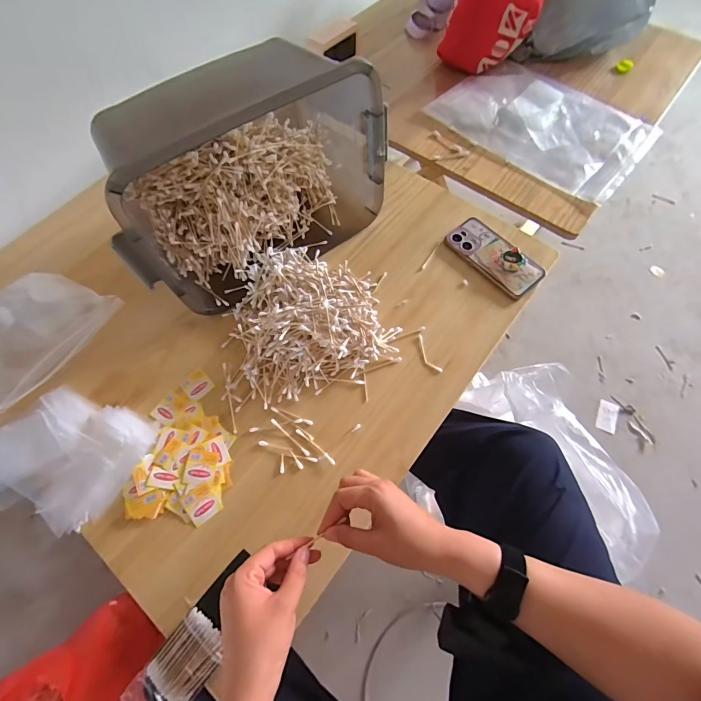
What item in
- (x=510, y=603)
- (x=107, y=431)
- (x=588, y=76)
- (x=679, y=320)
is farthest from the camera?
(x=679, y=320)

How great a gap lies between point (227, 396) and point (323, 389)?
0.14m

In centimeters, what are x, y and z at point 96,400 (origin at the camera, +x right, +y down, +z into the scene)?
(-37.5, 7.4, 53.9)

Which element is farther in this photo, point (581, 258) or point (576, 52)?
point (581, 258)

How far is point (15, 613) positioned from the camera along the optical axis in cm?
86.7

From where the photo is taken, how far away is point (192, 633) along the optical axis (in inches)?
16.35

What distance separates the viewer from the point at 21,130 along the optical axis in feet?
2.08

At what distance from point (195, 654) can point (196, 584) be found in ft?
0.22

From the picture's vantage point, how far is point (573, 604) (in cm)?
29.8

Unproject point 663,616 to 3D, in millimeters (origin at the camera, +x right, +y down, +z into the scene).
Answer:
(244, 208, 285)

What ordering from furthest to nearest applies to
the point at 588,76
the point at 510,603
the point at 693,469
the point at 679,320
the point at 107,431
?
the point at 679,320 → the point at 693,469 → the point at 588,76 → the point at 107,431 → the point at 510,603

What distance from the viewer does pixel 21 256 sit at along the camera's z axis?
0.66m

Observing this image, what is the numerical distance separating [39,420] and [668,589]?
1350 millimetres

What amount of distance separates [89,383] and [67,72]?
1.842 ft

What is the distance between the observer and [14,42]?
23.10 inches

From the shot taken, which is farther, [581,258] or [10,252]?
[581,258]

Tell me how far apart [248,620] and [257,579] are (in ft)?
0.11

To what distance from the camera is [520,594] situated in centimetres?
31.2

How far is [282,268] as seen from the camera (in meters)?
0.57

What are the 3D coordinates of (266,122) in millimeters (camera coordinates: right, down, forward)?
(-123, -336, 539)

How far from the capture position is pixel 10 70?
59.6cm

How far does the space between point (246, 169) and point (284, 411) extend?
1.147 ft

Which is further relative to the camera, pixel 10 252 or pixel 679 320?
pixel 679 320
